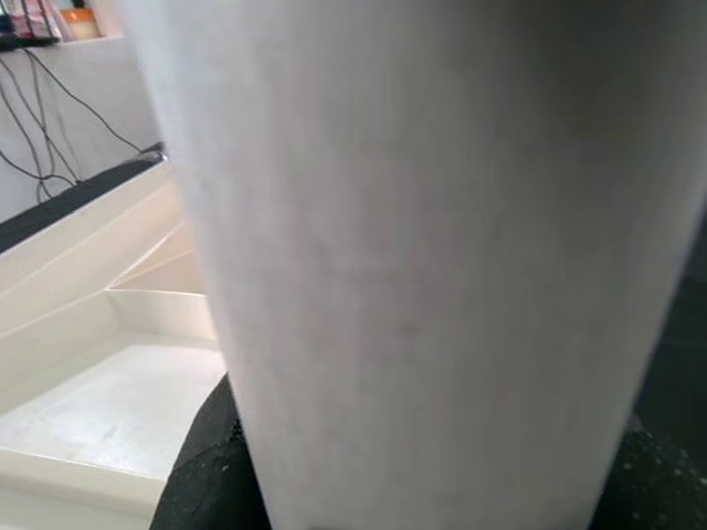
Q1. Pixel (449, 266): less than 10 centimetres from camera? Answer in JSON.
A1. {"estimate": true}

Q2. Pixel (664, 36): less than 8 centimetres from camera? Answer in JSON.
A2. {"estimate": true}

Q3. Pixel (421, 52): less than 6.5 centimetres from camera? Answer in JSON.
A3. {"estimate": true}

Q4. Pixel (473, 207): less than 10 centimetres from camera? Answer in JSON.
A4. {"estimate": true}

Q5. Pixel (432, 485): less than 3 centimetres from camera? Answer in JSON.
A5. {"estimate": false}

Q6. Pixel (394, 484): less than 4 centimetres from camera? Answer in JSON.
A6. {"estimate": false}

